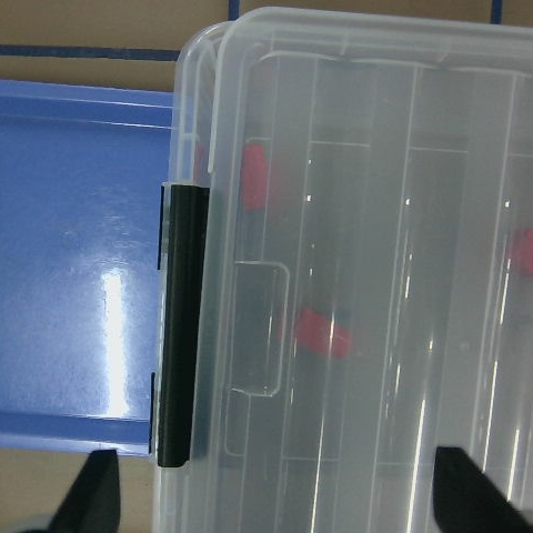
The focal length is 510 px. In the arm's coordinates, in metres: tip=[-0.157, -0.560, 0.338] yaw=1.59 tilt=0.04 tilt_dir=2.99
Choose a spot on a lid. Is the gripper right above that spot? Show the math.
Lid: at (38, 283)
Where the gripper would land: (250, 304)
Error right in the picture ~ -0.203 m
Error up in the picture ~ 0.022 m
Picture right, in the arm's axes = (cos(yaw), sin(yaw)) = (cos(1.59), sin(1.59)) = (-0.019, 1.000)
Picture up, in the arm's axes = (-sin(yaw), cos(yaw)) = (-1.000, -0.019)
Move = error right * picture right + error up * picture up = -0.203 * (-0.019, 1.000) + 0.022 * (-1.000, -0.019) = (-0.018, -0.203) m
Target = tip + move = (-0.157, -0.560) + (-0.018, -0.203) = (-0.175, -0.763) m
Length of the move = sqrt((-0.018)**2 + (-0.203)**2) = 0.204 m
Lined up (within 0.02 m)? 0.204 >= 0.02, so no
